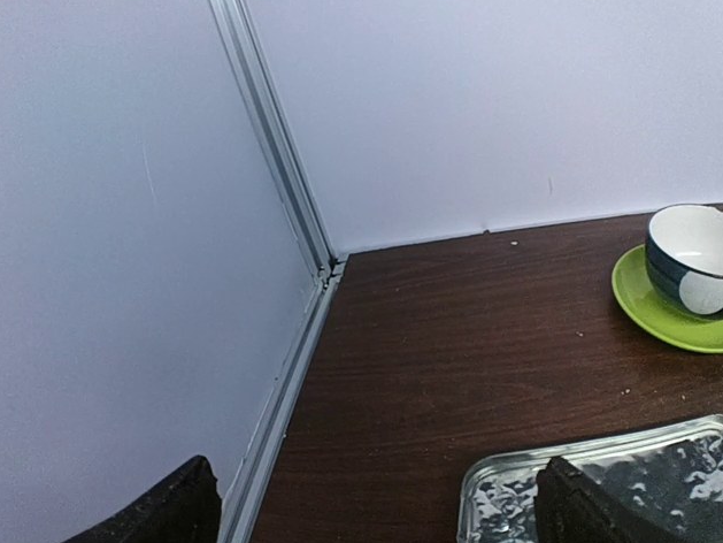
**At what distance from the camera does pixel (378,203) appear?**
The depth is 49.4 centimeters.

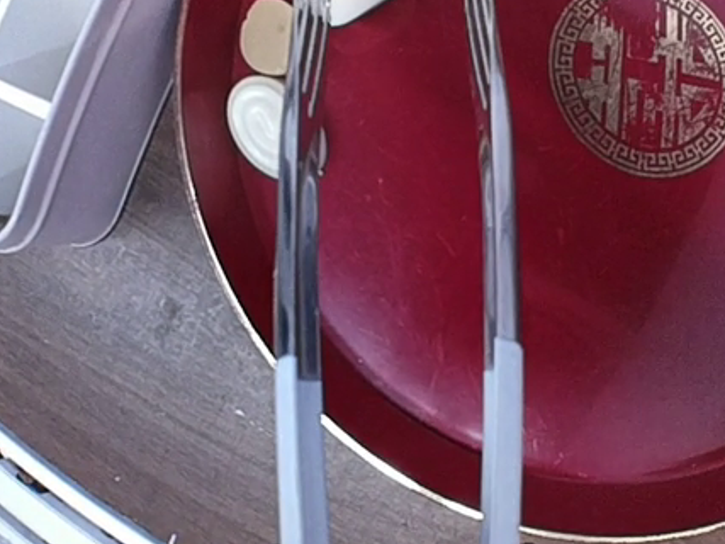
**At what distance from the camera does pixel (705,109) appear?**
The depth is 16.3 centimeters.

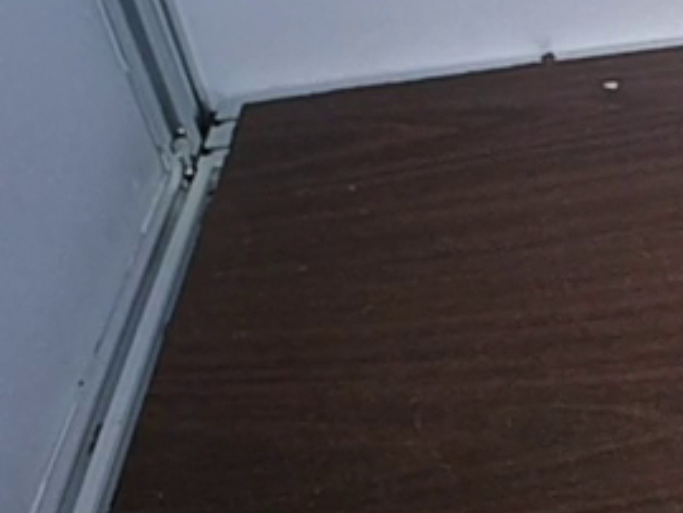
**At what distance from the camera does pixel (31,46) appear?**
The depth is 37.3 centimeters.

